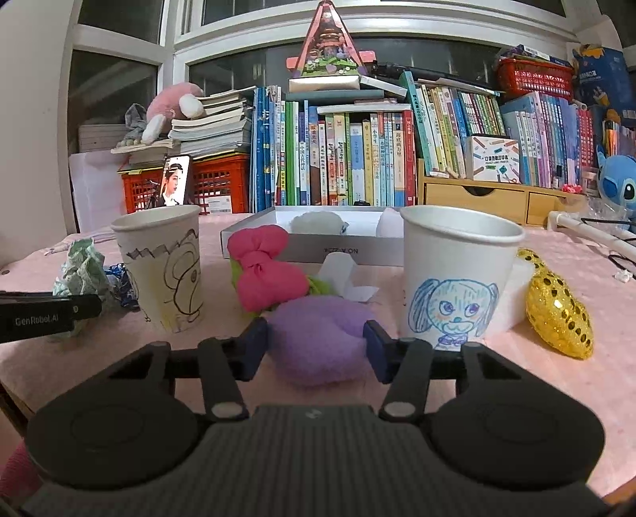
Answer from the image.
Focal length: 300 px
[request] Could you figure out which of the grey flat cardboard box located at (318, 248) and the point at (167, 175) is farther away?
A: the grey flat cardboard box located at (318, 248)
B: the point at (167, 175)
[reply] B
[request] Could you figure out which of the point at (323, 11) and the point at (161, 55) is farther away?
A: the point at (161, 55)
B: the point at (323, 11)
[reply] A
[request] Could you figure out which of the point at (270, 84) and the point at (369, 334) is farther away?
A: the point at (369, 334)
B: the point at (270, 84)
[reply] B
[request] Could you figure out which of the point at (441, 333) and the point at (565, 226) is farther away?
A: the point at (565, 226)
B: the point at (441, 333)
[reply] A
